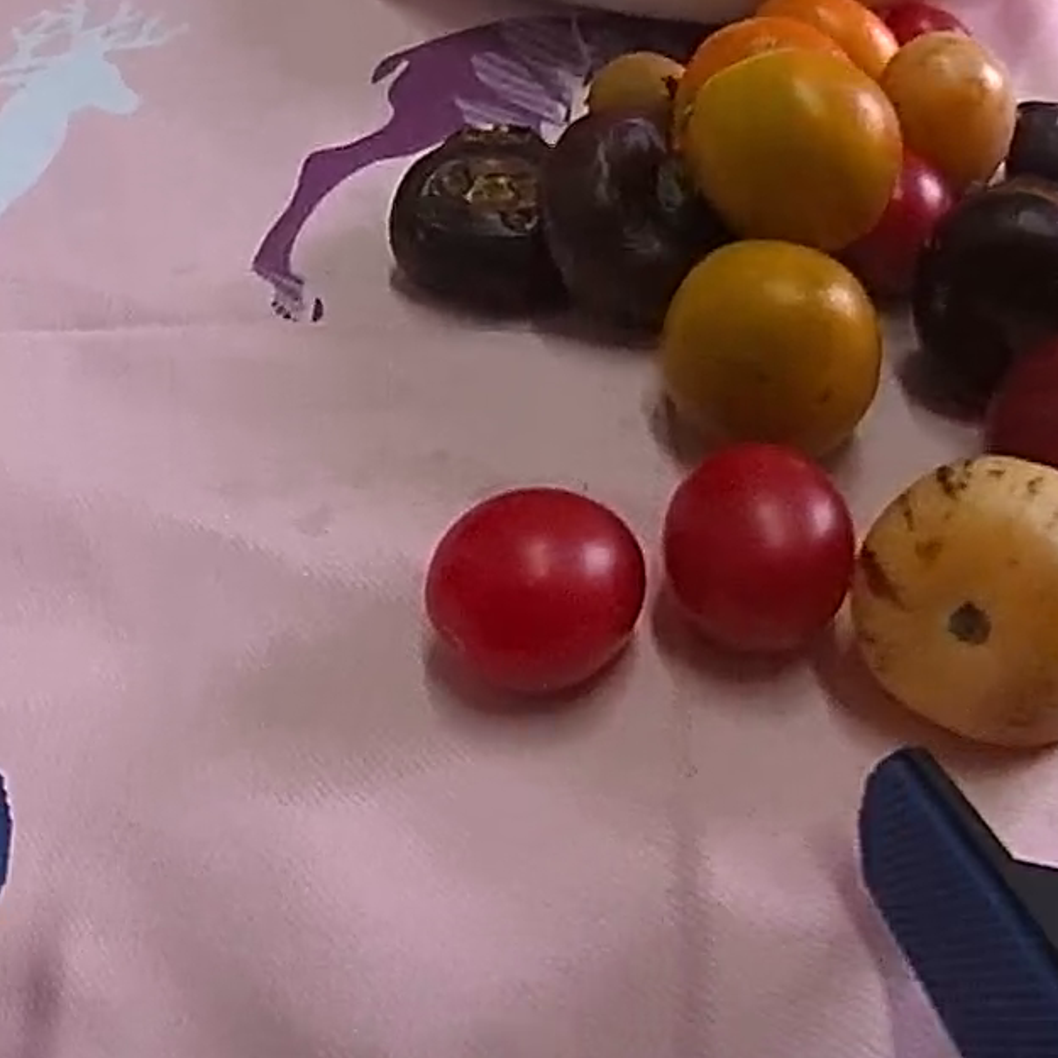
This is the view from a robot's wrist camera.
width of the small red tomato near (x=535, y=583) in scene - 1 in
